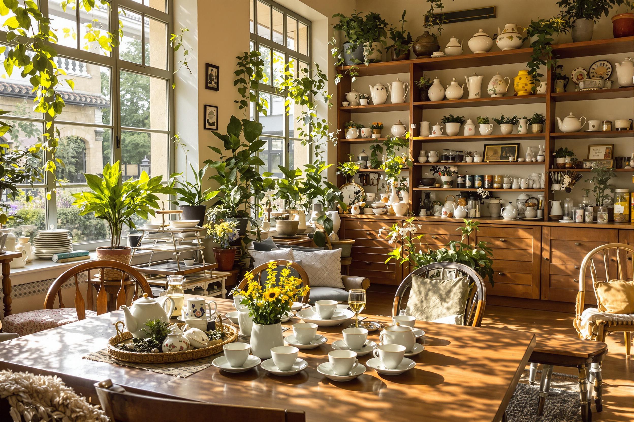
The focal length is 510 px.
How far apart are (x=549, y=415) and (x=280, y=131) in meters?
4.20

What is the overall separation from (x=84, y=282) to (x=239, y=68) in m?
2.42

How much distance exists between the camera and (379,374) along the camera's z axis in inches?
62.2

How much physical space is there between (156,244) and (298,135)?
263 cm

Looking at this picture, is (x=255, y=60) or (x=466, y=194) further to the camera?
(x=466, y=194)

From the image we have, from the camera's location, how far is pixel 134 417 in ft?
3.22

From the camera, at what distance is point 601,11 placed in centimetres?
525

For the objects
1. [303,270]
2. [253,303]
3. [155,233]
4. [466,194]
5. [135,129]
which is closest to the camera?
[253,303]

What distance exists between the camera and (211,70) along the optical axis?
4.44 meters

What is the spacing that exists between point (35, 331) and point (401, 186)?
4.47 m

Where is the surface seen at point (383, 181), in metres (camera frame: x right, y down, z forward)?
(0.86, -0.39, 6.69)

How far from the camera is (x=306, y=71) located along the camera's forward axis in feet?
19.9

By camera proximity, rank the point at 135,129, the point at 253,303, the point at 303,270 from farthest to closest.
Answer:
the point at 135,129 > the point at 303,270 > the point at 253,303

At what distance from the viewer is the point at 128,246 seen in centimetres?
346

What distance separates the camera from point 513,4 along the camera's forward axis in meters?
5.98

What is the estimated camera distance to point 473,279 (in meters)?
2.69

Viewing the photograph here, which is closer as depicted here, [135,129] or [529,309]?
[135,129]

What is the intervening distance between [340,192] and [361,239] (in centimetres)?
66

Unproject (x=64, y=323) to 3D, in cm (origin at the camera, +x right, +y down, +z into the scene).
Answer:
(-128, 57, 259)

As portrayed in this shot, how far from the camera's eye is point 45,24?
7.29ft

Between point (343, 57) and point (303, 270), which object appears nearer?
point (303, 270)

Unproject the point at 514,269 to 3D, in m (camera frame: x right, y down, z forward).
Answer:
(2.10, 0.62, 5.43)

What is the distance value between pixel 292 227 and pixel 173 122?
5.06ft
